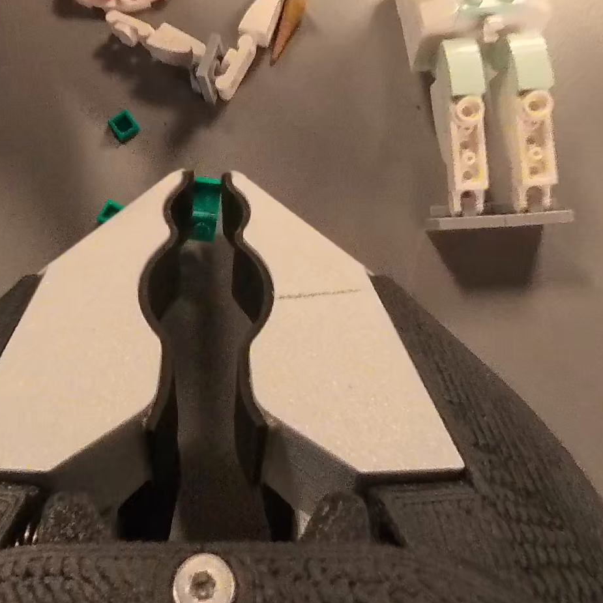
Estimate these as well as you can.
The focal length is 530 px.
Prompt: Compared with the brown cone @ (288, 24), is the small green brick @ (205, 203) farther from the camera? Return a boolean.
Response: false

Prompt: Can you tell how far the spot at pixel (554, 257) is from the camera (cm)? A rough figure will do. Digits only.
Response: 16

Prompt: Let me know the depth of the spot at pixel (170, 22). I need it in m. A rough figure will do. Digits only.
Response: 0.18

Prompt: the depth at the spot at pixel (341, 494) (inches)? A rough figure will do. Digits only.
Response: 3

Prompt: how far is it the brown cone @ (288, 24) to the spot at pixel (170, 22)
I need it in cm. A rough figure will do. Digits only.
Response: 4

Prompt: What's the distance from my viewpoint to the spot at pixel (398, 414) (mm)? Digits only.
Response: 78

